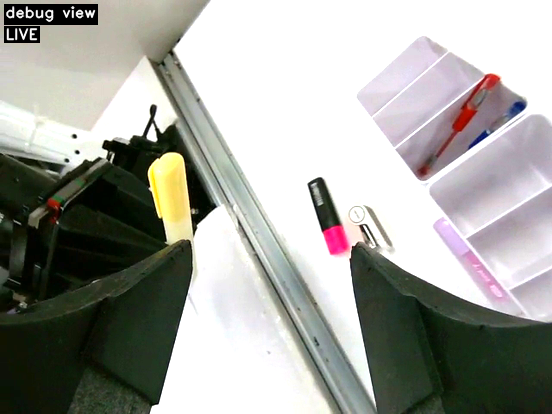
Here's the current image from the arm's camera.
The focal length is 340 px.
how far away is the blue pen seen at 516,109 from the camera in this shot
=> The blue pen seen at 516,109 sits about 10 in away.
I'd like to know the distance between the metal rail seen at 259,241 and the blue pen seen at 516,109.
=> About 14 in, straight-line.
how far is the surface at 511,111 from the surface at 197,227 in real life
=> roughly 18 in
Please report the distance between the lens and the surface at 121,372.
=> The surface at 121,372 sits about 3 in away.
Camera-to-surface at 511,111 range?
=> About 10 in from the camera.
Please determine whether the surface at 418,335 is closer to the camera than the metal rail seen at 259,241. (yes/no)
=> yes
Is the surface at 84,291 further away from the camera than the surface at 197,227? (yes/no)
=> no
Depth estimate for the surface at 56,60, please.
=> That's 25 in.
